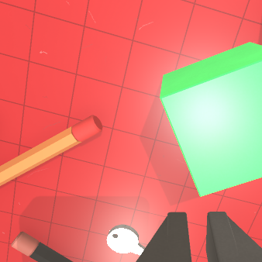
From the viewpoint of this photo, the key located at x=124, y=240 is 19.5 cm away.
Along the camera's viewing axis, the cube located at x=234, y=117 is 10.8 cm out.
Between the spot at x=164, y=155 and the spot at x=223, y=48, the more distant from the lens is the spot at x=164, y=155.
Between the spot at x=220, y=67 and the pencil located at x=14, y=168, the one lying at greater depth is the pencil located at x=14, y=168.
Taking the spot at x=243, y=64 as the reference, the spot at x=46, y=226 is farther away by 10.0 cm.
Looking through the camera, the spot at x=180, y=91 is about 10.8 cm away.
